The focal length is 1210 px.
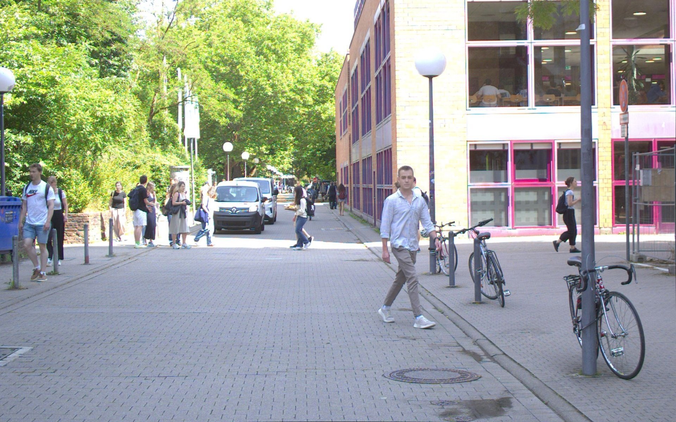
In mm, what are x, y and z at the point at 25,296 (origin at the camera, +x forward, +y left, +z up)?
(17121, 4403, -1275)

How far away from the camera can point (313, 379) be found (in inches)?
386

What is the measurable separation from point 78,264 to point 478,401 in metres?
17.0

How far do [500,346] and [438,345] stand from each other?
2.18ft

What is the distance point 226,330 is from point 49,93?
20167mm

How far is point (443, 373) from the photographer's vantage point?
34.1 ft

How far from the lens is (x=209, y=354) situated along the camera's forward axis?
11.5m

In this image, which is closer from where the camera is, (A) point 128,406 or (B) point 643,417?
(B) point 643,417

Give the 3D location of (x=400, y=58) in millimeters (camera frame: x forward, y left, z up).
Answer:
(36832, -1972, 4505)

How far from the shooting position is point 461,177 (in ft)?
112

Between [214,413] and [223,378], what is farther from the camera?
[223,378]

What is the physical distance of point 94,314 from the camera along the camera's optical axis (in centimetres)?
1527

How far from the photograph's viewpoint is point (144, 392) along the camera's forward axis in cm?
926

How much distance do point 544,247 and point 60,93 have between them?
13494 millimetres

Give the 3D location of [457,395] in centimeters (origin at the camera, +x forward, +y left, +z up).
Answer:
(919, -93, -143)

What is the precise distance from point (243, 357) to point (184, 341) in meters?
1.36

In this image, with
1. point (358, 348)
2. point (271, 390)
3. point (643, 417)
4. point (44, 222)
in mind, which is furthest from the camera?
point (44, 222)

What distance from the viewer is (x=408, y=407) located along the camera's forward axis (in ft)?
28.4

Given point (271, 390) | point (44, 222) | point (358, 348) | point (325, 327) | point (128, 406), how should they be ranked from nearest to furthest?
1. point (128, 406)
2. point (271, 390)
3. point (358, 348)
4. point (325, 327)
5. point (44, 222)

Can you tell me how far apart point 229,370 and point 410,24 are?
24.8 metres

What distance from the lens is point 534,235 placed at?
1351 inches

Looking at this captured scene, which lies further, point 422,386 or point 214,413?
point 422,386

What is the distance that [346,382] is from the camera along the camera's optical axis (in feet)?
31.9
